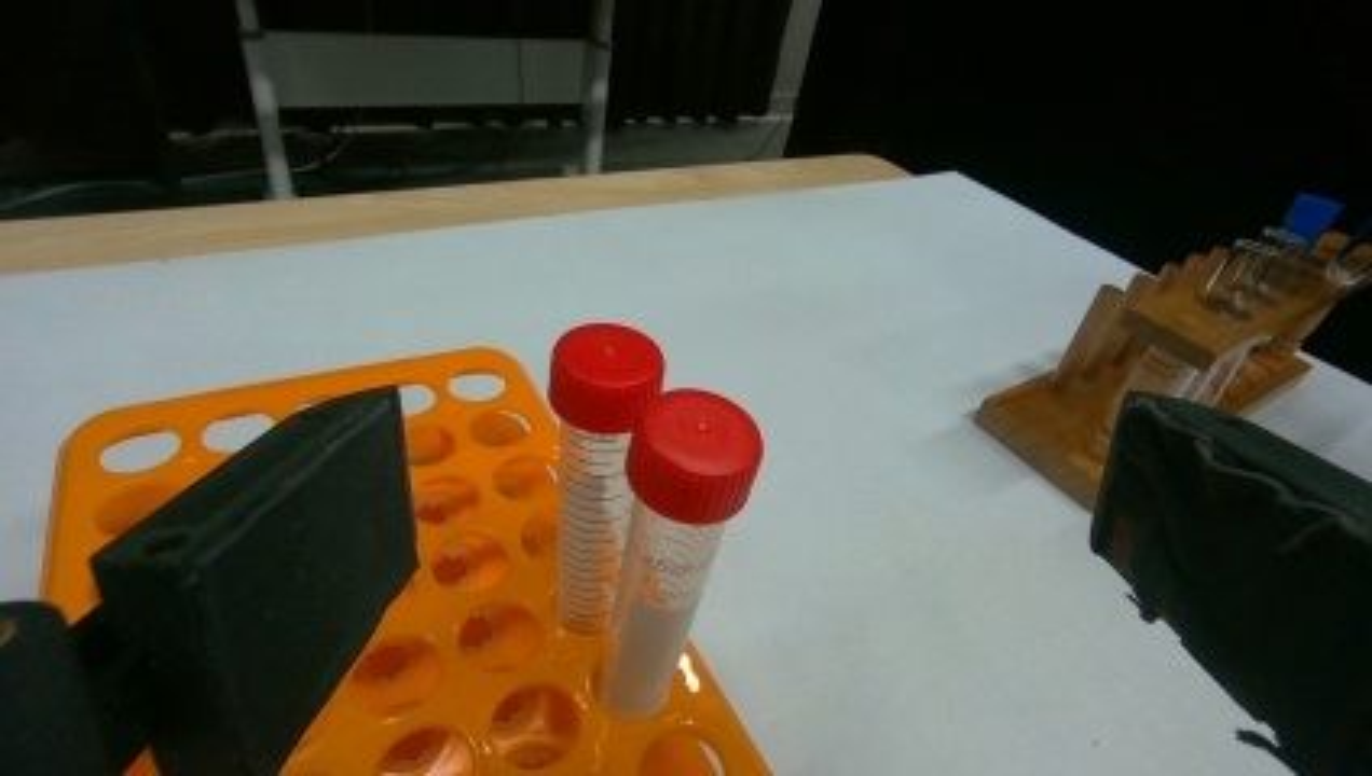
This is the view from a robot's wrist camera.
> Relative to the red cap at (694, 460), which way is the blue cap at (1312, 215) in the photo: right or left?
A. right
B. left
A
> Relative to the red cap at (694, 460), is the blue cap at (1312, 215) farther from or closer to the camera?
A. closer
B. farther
B
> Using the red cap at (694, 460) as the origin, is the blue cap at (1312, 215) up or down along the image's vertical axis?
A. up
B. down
A
